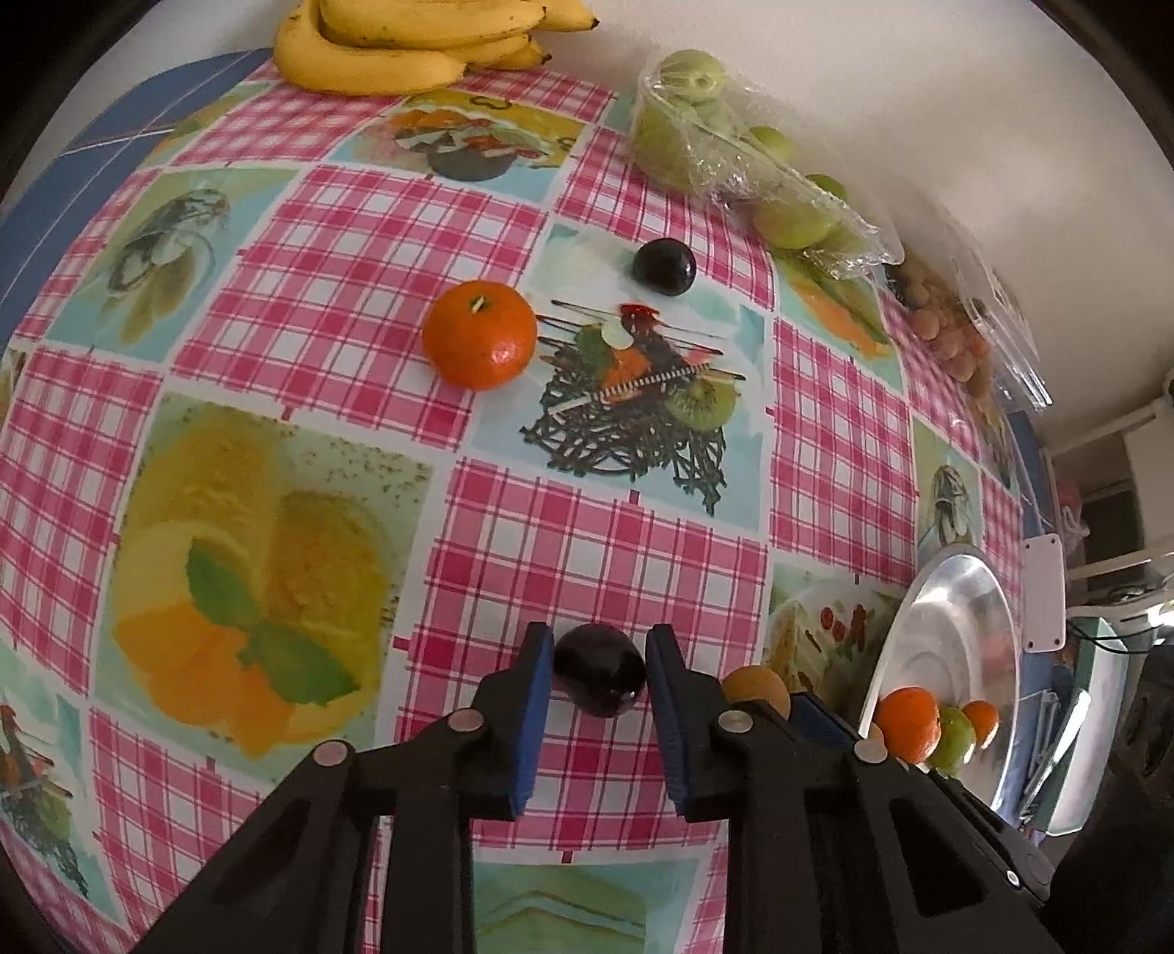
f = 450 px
Q: After rotating the frame by 180°, which direction from the mandarin seen at [480, 335], left or right, would you look to find the brownish fruit seen at [756, 687]?
A: left
Q: Switching this landscape shot to portrait by rotating it 90 degrees to the left, is the brownish fruit seen at [756, 687] above or below the mandarin seen at [480, 335]?
A: above
Q: If you spun the picture half a turn, which of the mandarin seen at [480, 335] or the dark plum would sit lower in the frame?
A: the mandarin
